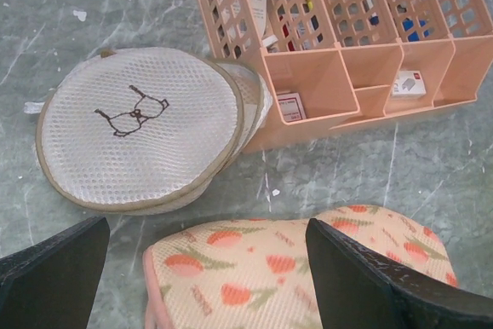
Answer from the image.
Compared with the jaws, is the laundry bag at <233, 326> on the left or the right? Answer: It's right for the laundry bag at <233, 326>.
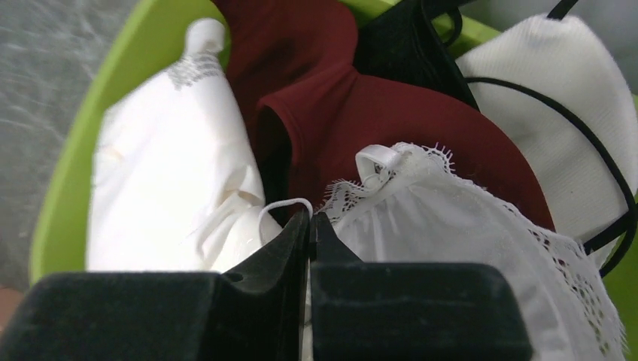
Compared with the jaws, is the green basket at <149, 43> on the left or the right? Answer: It's left for the green basket at <149, 43>.
